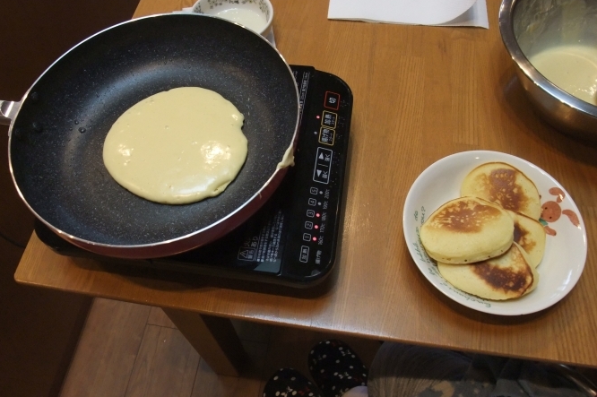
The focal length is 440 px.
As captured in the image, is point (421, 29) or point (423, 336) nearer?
point (423, 336)

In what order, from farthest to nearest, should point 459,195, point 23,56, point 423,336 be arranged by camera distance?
point 23,56 → point 459,195 → point 423,336

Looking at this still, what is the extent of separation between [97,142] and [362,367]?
0.88m

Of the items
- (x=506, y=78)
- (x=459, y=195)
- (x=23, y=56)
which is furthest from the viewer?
(x=23, y=56)

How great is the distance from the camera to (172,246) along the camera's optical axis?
47 cm

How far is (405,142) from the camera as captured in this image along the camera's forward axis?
26.7 inches

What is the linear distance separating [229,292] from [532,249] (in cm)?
38

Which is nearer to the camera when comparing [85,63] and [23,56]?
[85,63]

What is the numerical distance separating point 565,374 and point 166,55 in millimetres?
798

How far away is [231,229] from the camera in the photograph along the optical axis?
498 millimetres

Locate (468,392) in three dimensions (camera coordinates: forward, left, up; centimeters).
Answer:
(70, -27, -31)

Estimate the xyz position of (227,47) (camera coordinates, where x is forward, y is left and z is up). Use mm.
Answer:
(686, 110, 232)

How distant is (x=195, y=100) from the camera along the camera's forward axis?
2.17 feet

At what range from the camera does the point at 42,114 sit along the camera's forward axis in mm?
618

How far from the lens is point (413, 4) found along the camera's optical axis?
0.82 m

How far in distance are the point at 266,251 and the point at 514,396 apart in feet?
1.42

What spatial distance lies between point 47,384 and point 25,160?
0.89 m

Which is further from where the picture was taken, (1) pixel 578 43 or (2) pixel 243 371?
(2) pixel 243 371

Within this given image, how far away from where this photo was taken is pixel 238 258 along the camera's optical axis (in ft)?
1.75

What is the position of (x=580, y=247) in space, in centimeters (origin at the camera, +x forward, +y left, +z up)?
(54, -34, -6)

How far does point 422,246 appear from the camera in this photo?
0.56m

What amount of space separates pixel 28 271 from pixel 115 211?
0.48ft

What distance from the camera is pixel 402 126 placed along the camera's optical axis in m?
0.69
